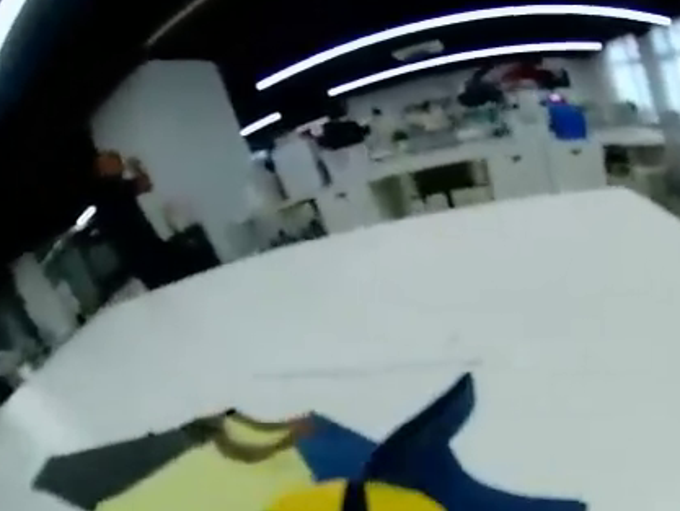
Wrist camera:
camera range to pixel (496, 431): 0.7 ft
closer: pixel (211, 208) or the blue sleeve at (462, 503): the blue sleeve at (462, 503)
pixel (465, 108) camera range: 17.3 ft
pixel (175, 173) range from camera: 8.5 ft
pixel (401, 30) or pixel (625, 301) in front: pixel (625, 301)
range the blue sleeve at (462, 503) to pixel (465, 108): 20.2 ft
pixel (444, 337) distance from lens: 1.2 ft
